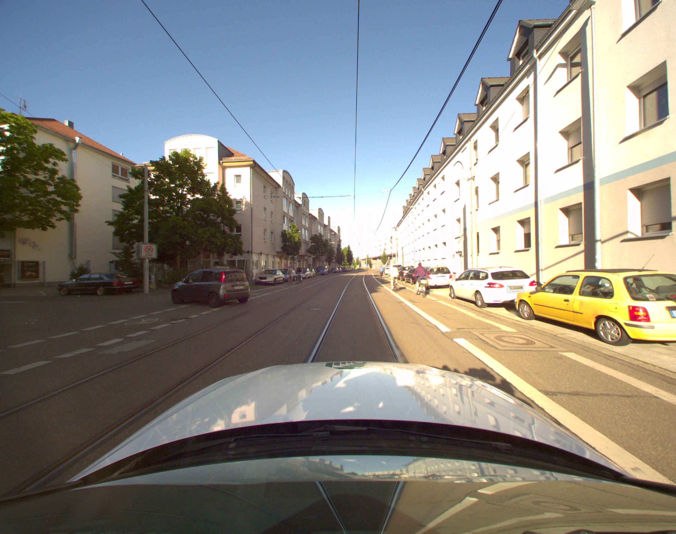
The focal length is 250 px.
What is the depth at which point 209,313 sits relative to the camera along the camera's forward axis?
8.55 metres

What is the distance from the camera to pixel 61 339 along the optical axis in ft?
18.4

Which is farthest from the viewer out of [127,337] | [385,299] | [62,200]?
[62,200]

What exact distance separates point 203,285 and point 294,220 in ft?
106

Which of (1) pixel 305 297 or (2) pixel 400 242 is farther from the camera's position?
(2) pixel 400 242

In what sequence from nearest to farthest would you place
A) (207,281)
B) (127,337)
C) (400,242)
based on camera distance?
1. (127,337)
2. (207,281)
3. (400,242)

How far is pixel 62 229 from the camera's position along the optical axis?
81.2 ft

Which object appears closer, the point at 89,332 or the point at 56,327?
the point at 89,332

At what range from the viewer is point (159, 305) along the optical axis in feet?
33.8

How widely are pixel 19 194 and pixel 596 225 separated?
3658cm

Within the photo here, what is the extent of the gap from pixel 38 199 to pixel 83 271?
20.2 feet

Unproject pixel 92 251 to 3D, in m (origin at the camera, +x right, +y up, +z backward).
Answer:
(-26.95, 1.46, -27.25)

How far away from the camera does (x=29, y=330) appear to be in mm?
6614

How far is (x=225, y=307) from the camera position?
32.6 ft

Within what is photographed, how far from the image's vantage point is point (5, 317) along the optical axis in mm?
8630

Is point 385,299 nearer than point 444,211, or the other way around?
point 385,299

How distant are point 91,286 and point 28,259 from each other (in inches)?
556

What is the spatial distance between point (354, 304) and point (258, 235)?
74.5ft

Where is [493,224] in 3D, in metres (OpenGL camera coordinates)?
(9.02, 2.43, -15.14)

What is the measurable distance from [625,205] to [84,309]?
1906 centimetres

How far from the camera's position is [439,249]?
2542cm

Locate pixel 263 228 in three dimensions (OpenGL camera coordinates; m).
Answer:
(-9.76, 4.56, -31.29)

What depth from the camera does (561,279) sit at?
19.8 feet
